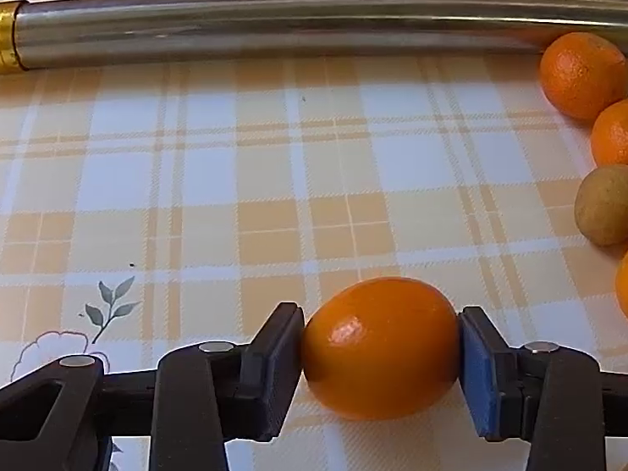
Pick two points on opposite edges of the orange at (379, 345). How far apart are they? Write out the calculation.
Actual size ≈ 3.1 cm
Edges: (373, 279), (386, 419)
Size in the image = √((386 − 373)² + (419 − 279)²) = 141 px
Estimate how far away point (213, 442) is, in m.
0.072
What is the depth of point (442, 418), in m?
0.162
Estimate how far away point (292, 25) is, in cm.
24.2
